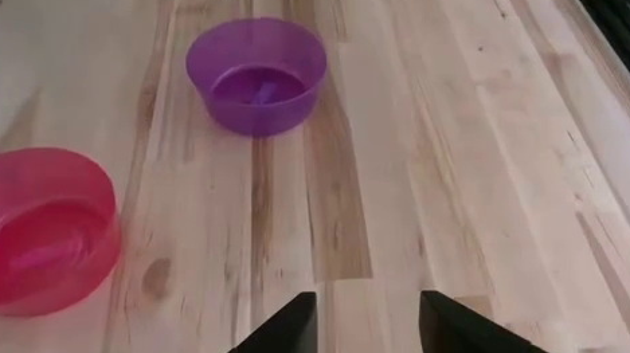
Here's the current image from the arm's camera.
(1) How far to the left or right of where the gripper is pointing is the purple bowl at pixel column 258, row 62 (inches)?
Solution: 3.4 inches left
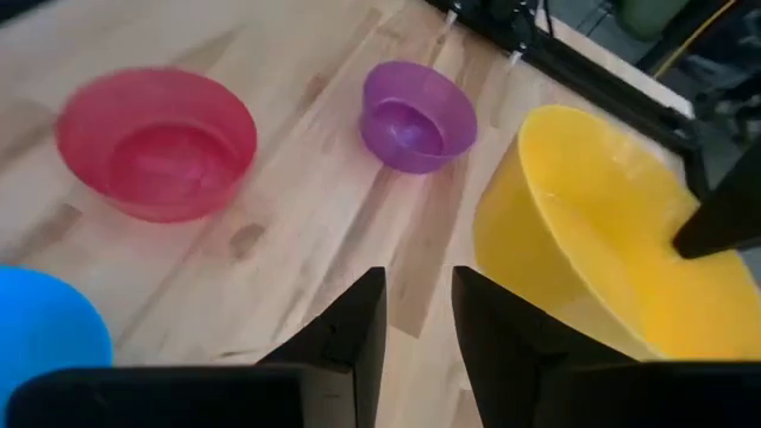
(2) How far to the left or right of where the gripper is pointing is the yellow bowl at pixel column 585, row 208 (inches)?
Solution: 3.5 inches right
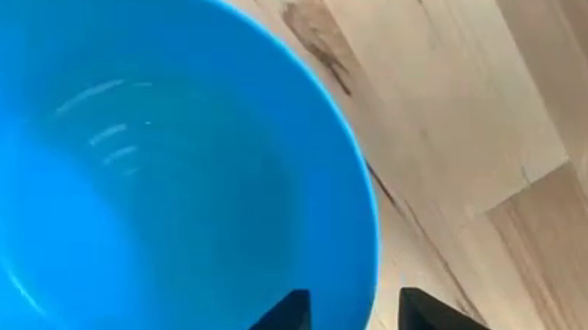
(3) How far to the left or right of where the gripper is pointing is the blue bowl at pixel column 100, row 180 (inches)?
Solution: 3.0 inches left
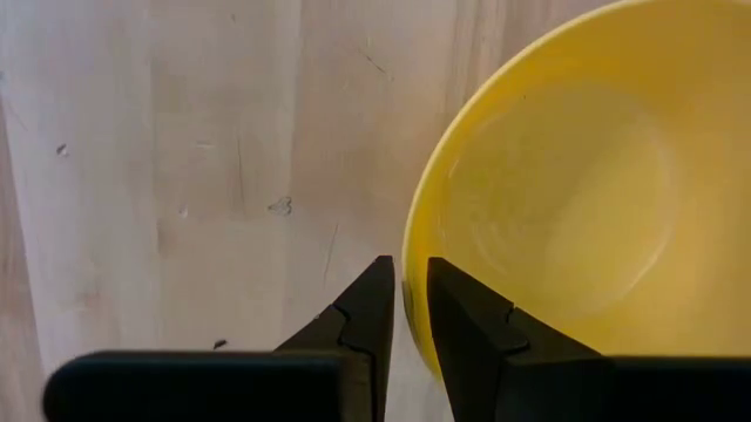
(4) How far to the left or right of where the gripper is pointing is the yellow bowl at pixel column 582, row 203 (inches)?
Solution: 2.4 inches right
